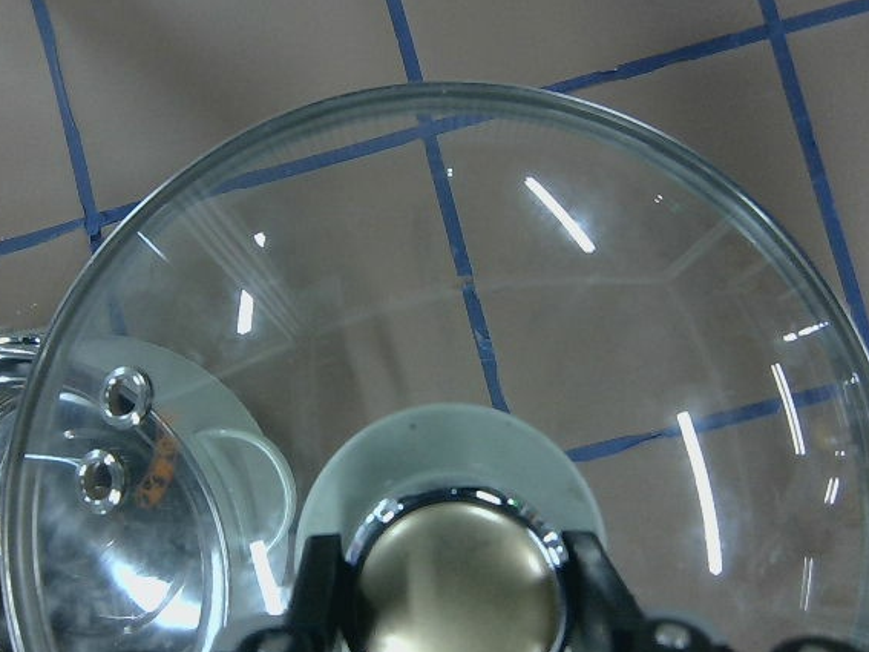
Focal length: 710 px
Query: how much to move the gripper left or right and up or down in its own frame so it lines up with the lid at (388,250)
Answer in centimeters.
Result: left 2, then up 7
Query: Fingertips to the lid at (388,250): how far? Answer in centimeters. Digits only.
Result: 33
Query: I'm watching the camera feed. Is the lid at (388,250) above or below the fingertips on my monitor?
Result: above
